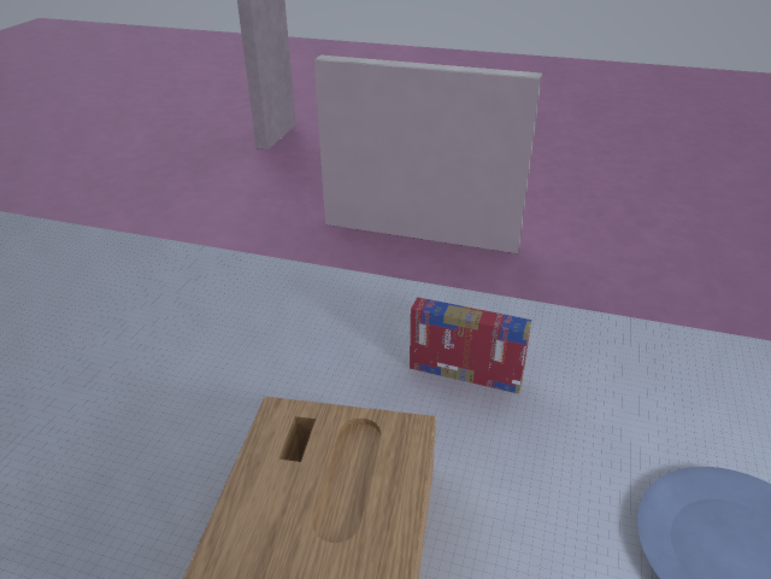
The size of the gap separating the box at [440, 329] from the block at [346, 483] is 127 millimetres.
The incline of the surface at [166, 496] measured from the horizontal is 0°.
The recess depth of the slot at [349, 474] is 7 millimetres.
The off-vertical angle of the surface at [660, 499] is 70°.
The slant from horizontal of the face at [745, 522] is 0°.
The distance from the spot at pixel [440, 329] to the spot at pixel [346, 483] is 217 millimetres.
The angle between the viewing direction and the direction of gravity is 55°.
